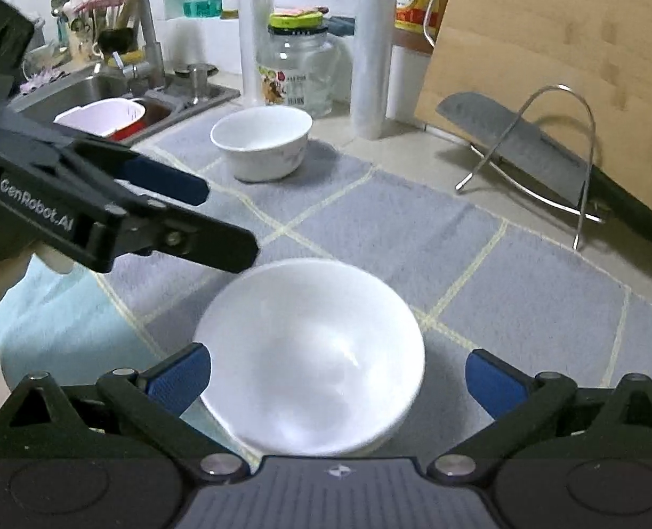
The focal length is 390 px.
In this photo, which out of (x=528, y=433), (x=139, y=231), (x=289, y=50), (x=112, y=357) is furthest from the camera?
(x=289, y=50)

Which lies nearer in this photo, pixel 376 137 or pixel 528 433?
pixel 528 433

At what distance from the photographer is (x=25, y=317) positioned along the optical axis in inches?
10.71

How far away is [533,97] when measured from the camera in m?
0.31

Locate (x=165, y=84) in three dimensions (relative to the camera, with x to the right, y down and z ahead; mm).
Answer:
(-315, -346, 671)

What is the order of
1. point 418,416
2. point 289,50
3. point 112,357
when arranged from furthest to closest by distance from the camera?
point 289,50 > point 112,357 > point 418,416

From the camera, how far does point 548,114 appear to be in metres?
0.32

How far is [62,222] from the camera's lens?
9.7cm

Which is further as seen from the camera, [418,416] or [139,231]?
[418,416]

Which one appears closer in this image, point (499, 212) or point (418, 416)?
point (418, 416)

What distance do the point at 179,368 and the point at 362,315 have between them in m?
0.10

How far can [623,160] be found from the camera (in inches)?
11.33

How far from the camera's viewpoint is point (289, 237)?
1.142ft

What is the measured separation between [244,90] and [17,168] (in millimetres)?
555

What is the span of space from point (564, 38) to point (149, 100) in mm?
653

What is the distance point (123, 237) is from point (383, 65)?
1.346 ft

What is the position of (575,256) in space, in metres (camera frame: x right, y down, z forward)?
(0.244, -0.007, 0.335)

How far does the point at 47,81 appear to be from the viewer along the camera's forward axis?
789 millimetres

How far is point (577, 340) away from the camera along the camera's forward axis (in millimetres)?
267

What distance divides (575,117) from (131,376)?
0.40 meters

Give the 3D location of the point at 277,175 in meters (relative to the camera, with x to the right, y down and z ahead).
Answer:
(-0.050, -0.090, 0.395)

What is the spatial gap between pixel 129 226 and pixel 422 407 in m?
0.20

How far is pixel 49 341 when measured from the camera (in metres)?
0.26
